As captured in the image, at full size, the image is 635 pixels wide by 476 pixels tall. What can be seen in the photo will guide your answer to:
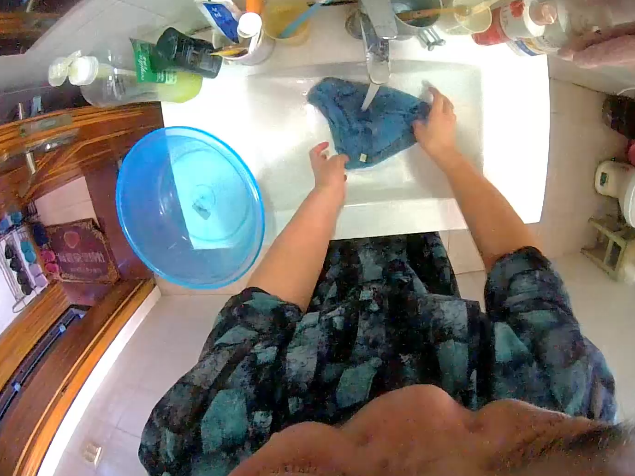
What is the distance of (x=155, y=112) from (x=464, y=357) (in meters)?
0.65

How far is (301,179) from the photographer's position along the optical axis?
0.59 meters

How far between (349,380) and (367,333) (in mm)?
71

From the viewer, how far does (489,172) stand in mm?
486

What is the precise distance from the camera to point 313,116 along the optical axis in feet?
1.87

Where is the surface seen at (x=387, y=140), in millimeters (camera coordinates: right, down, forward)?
(152, -215, 587)

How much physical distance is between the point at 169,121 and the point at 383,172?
474 millimetres

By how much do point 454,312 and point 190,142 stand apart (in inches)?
20.91

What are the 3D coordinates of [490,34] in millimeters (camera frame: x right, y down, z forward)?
(279, -333, 310)

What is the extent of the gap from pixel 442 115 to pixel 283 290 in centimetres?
40.0

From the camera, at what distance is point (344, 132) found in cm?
59.3

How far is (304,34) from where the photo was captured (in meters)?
0.37

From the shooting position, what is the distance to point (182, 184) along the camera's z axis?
547mm

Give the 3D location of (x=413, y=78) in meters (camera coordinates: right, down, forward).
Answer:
(0.197, -0.333, 0.501)

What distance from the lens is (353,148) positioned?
0.61m

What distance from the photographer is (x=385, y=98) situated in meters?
0.54

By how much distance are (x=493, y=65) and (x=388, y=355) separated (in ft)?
1.74

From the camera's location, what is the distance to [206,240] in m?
0.59
